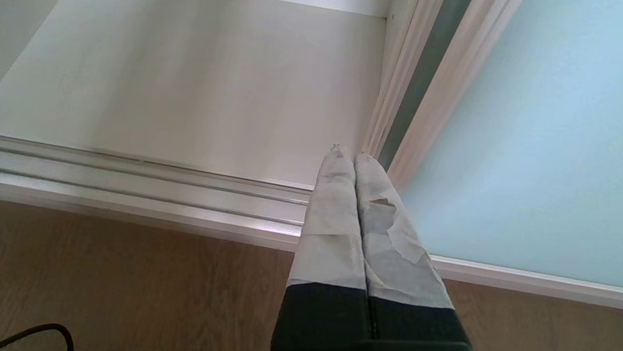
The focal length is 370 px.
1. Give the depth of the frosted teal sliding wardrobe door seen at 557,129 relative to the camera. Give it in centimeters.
About 33.3 centimeters from the camera.
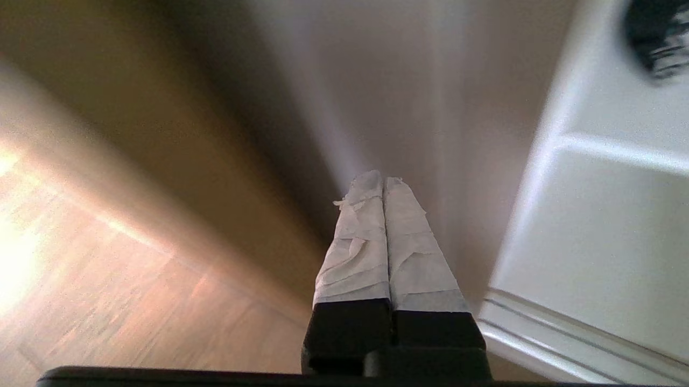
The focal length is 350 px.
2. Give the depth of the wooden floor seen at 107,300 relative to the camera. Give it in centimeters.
About 93.4 centimeters from the camera.
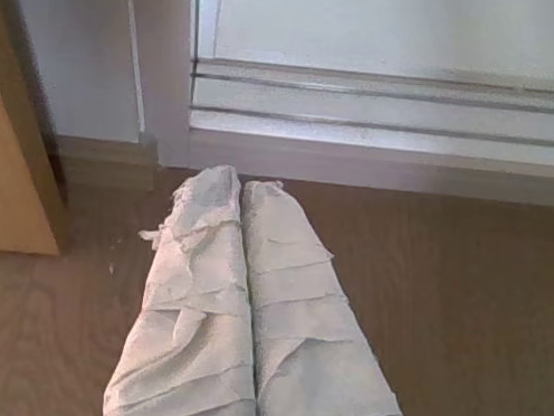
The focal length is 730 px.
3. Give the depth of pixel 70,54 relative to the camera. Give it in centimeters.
About 61.1 centimeters from the camera.
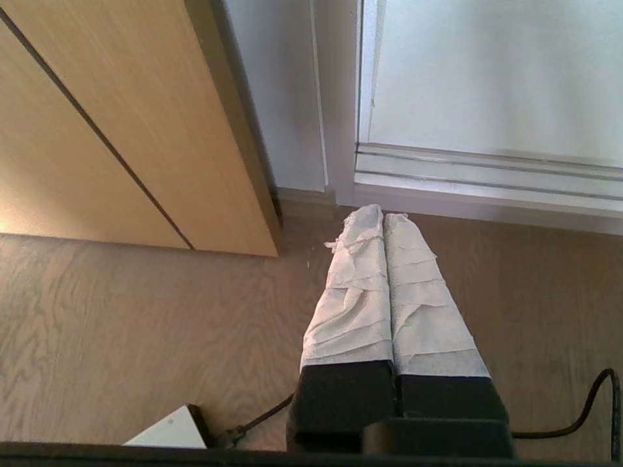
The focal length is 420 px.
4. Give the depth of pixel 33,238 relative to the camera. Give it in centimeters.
About 79.8 centimeters from the camera.
